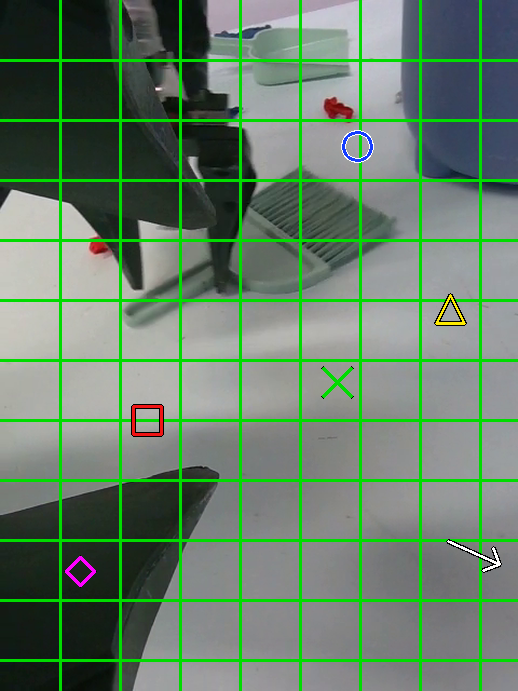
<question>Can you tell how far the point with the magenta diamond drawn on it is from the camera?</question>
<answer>approx. 80 millimetres</answer>
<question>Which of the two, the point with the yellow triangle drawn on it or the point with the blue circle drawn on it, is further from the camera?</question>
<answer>the point with the blue circle drawn on it</answer>
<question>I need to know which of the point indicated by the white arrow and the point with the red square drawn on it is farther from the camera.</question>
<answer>the point with the red square drawn on it</answer>
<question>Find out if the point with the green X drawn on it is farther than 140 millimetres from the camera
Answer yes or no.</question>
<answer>yes</answer>
